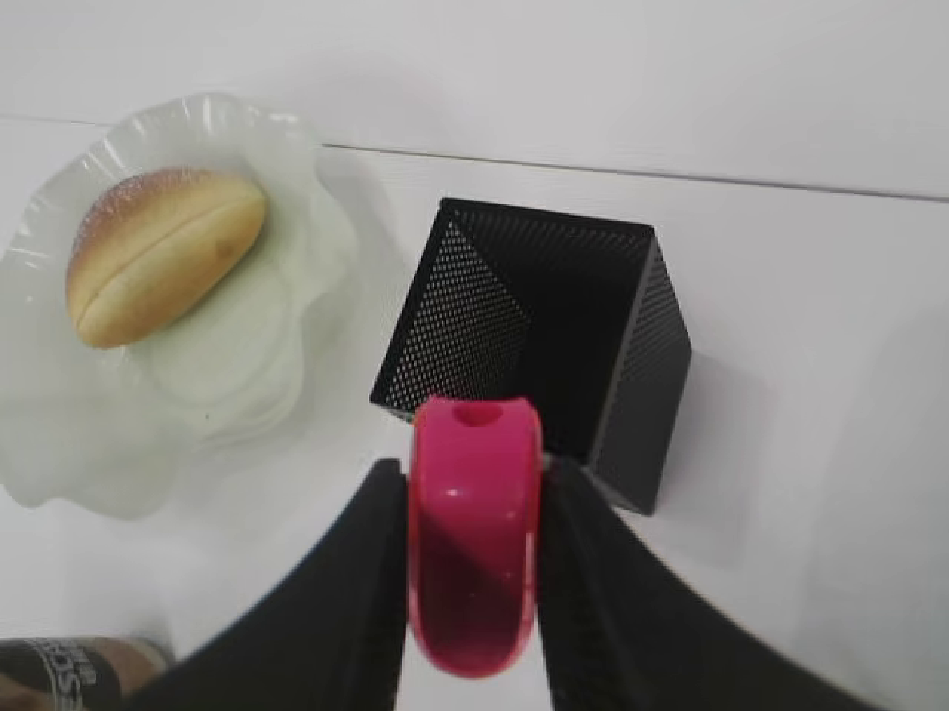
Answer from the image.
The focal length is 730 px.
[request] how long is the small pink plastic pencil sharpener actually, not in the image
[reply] 1.6 inches
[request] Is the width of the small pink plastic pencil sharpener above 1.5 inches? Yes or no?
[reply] No
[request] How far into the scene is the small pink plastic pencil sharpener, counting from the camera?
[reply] 4.0 inches
